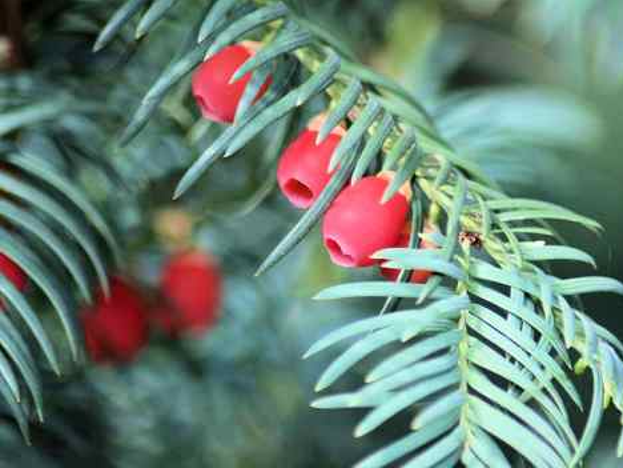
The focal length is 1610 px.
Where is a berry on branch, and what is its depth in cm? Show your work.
Position in the image: (308, 164)
Opposite edges: (292, 203), (324, 115)
Apparent size = √((324 - 292)² + (203 - 115)²) = 94 px
Physical size ≈ 1.1 cm
Depth = focal length × physical size / apparent size = 1610 × 1.1 / 94 = 18.8 cm
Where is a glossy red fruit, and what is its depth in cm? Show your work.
Position in the image: (364, 222)
Opposite edges: (332, 259), (389, 179)
Apparent size = √((389 - 332)² + (259 - 179)²) = 98 px
Physical size ≈ 1.1 cm
Depth = focal length × physical size / apparent size = 1610 × 1.1 / 98 = 18.1 cm
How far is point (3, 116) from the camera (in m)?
0.198
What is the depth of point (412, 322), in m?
0.167
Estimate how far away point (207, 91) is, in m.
0.192
